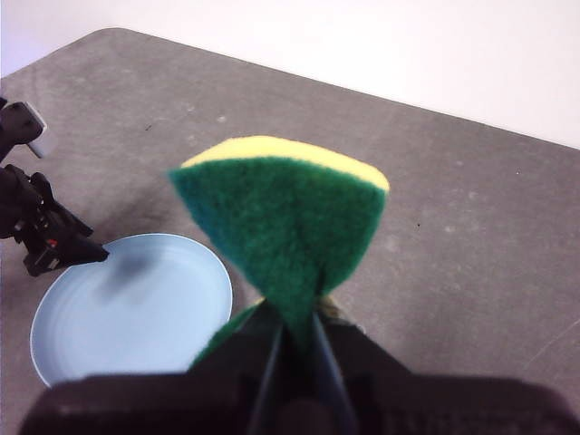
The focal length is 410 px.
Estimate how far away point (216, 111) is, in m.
0.72
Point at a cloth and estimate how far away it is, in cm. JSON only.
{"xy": [285, 222], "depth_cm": 10.6}
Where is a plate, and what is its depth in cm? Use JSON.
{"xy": [137, 309], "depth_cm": 45.0}
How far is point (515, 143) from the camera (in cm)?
69.2
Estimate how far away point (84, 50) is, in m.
0.86
